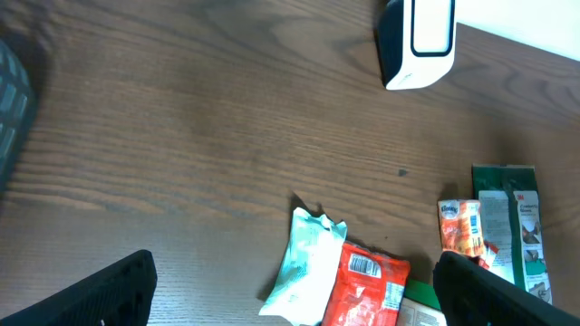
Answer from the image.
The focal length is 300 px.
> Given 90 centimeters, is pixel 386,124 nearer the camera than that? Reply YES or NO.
YES
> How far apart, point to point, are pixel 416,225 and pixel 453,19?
28.4 centimeters
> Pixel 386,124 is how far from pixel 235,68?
22.9 centimeters
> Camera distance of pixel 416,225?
42.8 centimeters
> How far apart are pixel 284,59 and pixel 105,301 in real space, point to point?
37.0 centimeters
